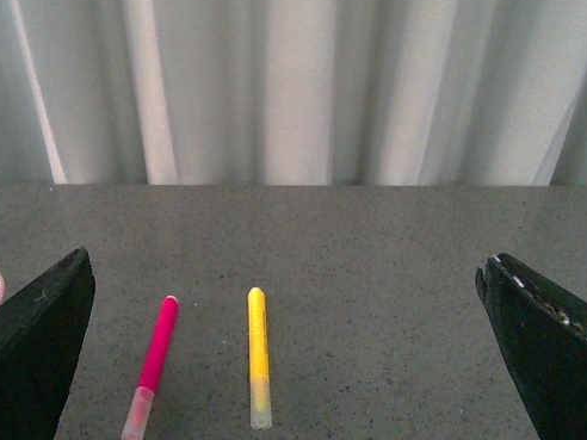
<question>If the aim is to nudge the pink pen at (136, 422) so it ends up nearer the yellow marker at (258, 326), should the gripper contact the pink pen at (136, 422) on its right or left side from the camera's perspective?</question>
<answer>left</answer>
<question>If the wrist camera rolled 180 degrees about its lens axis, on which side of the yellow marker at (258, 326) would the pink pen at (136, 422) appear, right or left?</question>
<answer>right</answer>
